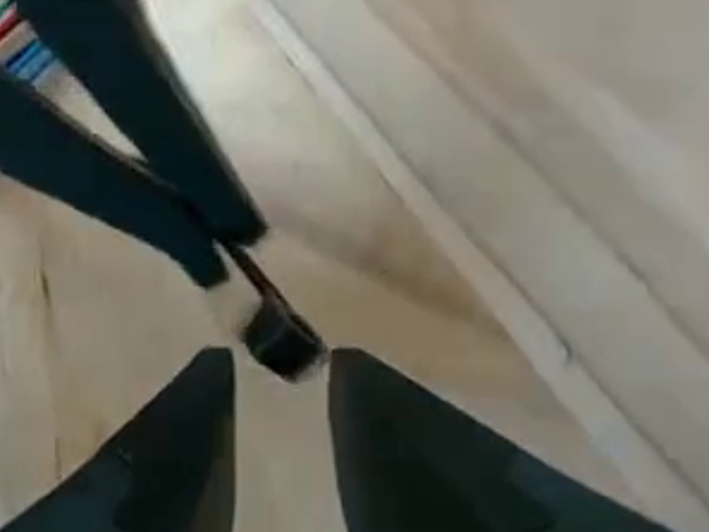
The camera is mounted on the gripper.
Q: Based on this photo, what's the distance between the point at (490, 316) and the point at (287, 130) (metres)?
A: 0.071 metres
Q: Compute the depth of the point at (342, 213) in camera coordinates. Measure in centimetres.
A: 17.0 centimetres from the camera.
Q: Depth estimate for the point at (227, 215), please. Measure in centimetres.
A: The point at (227, 215) sits about 12.3 centimetres away.
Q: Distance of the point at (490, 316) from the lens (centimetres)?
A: Maybe 14.9 centimetres.
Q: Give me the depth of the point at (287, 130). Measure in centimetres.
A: Roughly 18.9 centimetres.
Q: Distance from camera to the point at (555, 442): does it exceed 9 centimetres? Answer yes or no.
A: yes
